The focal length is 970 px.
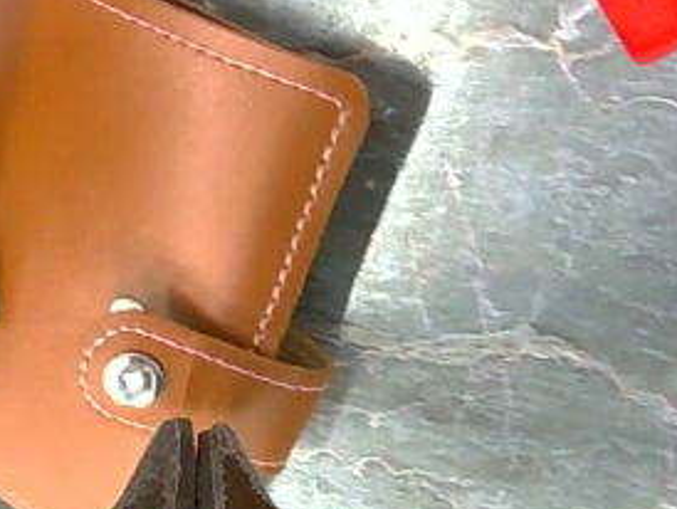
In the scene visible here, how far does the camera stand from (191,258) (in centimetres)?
15.5

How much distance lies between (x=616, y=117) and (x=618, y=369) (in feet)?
0.122

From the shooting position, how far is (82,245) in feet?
0.531

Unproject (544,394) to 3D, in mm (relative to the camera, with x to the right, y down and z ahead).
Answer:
(32, 22, 156)

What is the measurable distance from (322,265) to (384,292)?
1.2cm

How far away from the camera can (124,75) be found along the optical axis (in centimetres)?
15.2

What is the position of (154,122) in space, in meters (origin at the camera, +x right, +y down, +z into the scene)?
(-0.029, -0.021, 0.152)

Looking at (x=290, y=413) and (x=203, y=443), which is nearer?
(x=203, y=443)

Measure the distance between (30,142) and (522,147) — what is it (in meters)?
0.080

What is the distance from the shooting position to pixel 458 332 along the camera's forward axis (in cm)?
15.9

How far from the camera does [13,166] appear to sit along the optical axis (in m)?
0.165

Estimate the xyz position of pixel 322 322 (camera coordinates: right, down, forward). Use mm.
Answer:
(-3, 12, 168)

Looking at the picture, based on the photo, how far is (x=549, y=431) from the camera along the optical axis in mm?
156

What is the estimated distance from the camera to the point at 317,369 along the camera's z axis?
163 mm

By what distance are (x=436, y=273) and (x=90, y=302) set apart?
5.9 cm

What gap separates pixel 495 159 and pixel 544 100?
1.1cm

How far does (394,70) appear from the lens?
0.154 meters

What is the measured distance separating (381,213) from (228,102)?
0.102 feet

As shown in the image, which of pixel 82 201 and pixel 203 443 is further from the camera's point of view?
pixel 82 201

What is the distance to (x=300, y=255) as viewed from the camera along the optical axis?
15.3cm
